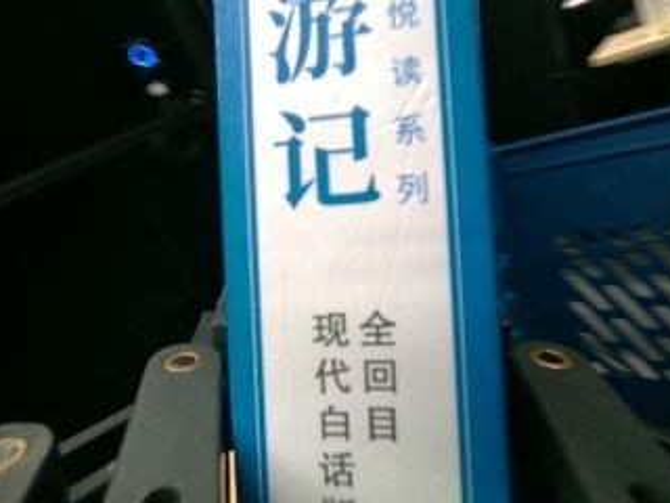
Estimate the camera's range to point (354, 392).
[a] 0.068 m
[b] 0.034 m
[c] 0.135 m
[a]

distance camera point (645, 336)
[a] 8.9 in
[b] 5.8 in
[a]

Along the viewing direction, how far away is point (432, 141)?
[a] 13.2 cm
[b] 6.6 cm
[b]

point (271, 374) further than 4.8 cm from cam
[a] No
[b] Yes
[b]

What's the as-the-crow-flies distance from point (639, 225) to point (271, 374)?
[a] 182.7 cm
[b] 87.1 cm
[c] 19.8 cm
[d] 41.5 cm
[c]

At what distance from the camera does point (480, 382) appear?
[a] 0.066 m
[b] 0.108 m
[a]

